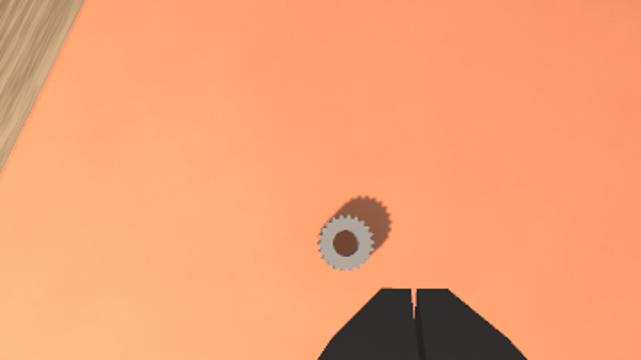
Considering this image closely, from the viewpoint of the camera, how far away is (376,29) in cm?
36.8

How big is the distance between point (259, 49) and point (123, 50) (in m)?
0.061

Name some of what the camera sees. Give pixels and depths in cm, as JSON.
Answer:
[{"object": "gear", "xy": [360, 243], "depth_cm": 35.1}]

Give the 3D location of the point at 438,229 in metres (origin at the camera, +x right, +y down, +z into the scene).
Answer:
(0.054, 0.022, 0.364)

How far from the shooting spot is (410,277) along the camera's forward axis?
0.362m

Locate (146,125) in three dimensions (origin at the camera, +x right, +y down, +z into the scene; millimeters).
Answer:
(-78, -25, 360)

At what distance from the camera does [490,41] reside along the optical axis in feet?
1.215

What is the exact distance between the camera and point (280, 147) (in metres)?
0.362

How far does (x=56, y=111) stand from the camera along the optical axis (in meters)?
0.358

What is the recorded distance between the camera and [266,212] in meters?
0.360

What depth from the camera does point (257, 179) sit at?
1.184 ft

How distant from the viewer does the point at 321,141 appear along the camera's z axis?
0.363 meters
